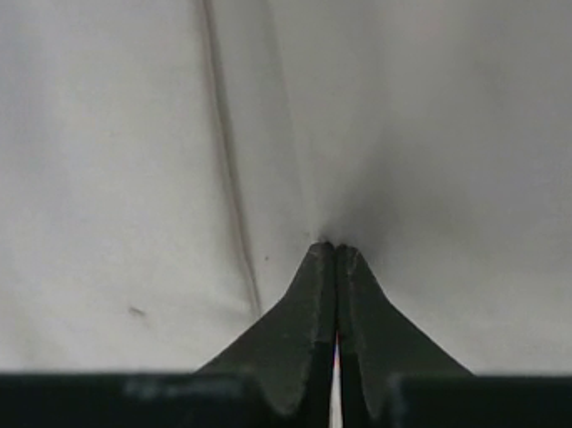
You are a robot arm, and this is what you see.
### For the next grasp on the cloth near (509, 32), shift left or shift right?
right

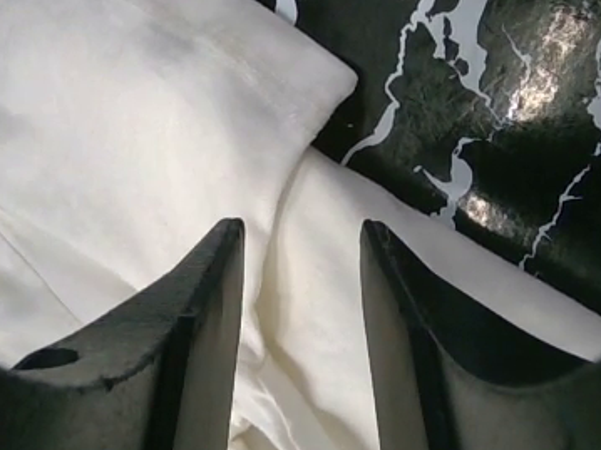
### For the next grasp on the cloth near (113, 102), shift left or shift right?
left

